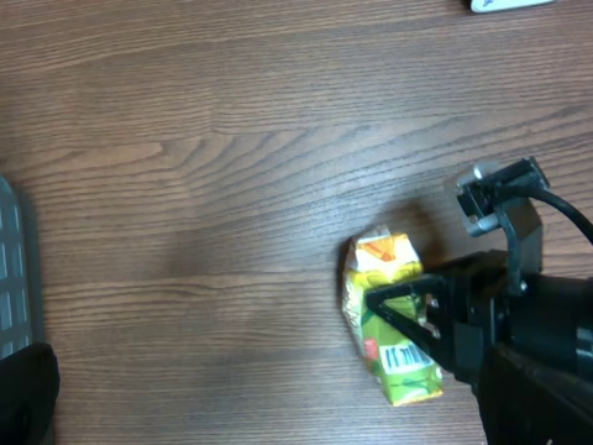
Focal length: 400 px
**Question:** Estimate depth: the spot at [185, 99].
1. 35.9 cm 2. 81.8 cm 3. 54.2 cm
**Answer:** 1

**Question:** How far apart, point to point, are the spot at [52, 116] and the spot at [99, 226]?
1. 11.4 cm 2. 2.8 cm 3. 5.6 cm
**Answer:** 1

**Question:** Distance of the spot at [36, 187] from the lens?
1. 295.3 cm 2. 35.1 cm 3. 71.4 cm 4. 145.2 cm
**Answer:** 2

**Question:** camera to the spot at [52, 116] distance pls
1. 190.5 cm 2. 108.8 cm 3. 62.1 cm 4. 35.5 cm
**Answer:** 4

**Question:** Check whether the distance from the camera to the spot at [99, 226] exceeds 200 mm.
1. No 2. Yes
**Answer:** 2

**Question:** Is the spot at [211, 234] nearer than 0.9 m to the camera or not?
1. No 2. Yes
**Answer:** 2

